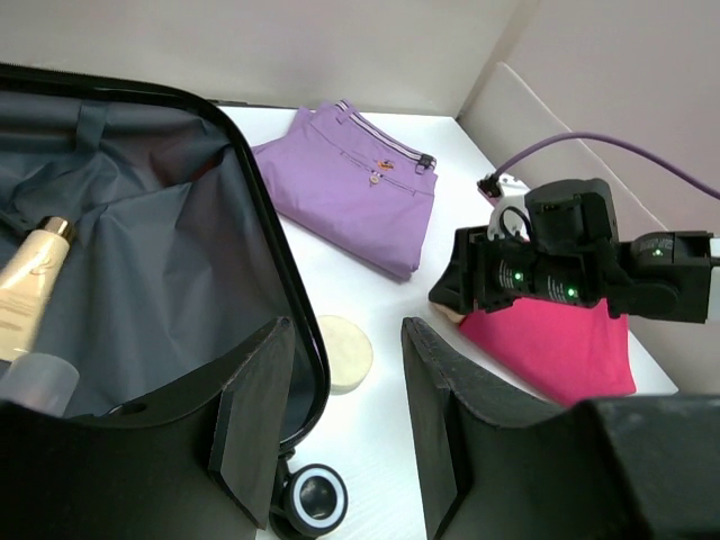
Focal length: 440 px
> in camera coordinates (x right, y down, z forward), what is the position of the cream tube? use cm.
(-29.9, 0.0, 38.9)
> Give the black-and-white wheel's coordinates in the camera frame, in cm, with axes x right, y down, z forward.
(-3.8, 17.8, 36.1)
